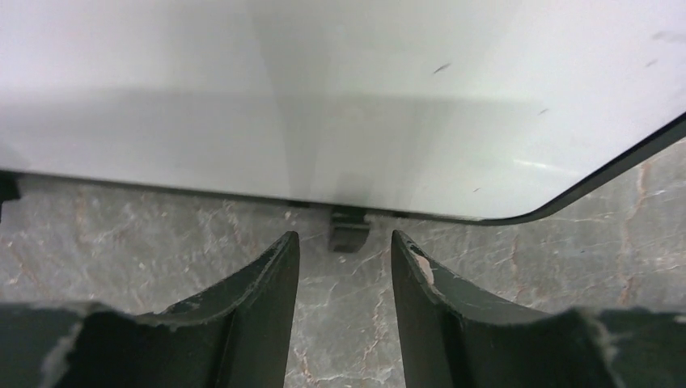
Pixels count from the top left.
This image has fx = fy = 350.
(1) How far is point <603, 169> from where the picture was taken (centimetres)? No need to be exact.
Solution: Depth: 10 cm.
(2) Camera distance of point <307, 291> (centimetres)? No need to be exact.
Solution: Estimated at 18 cm.
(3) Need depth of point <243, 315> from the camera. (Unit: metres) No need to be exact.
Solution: It's roughly 0.07 m from the lens.
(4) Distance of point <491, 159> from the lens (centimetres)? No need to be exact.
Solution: Around 10 cm.
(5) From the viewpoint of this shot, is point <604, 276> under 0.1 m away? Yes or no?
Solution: No
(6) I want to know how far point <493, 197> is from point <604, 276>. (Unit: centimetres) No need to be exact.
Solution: ~10 cm
